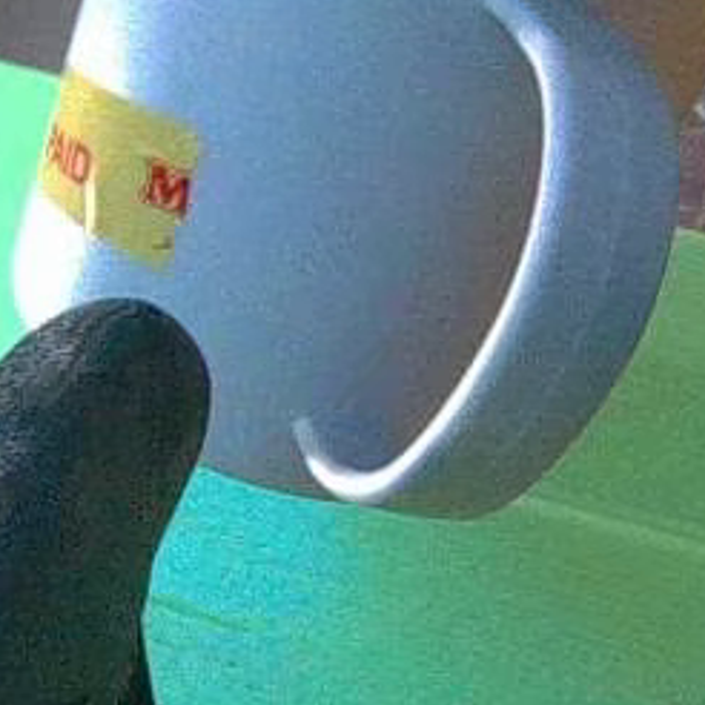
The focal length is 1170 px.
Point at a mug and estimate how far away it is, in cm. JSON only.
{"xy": [362, 130], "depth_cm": 13.0}
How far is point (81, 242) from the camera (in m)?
0.150
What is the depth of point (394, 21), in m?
0.125
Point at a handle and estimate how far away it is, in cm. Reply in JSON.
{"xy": [560, 342], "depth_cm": 10.7}
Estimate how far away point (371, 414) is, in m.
0.141
